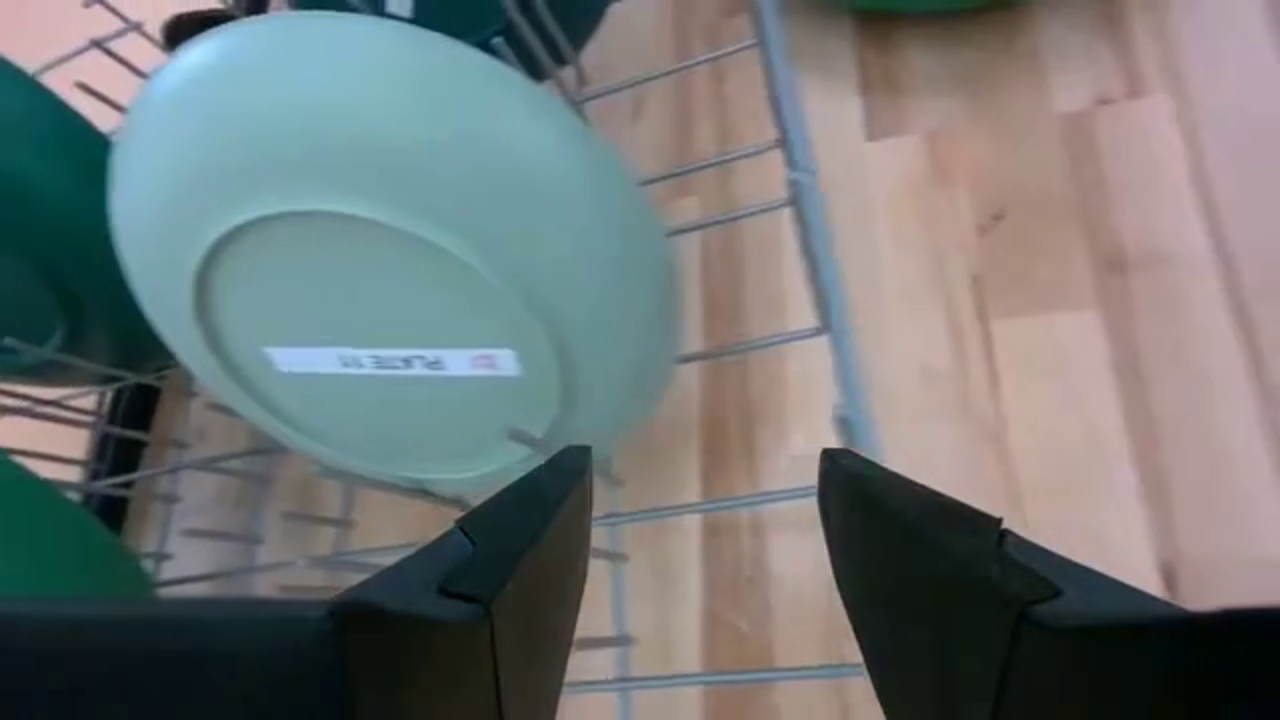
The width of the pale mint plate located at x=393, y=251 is 18 cm.
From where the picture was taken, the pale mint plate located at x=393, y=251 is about 18 cm away.
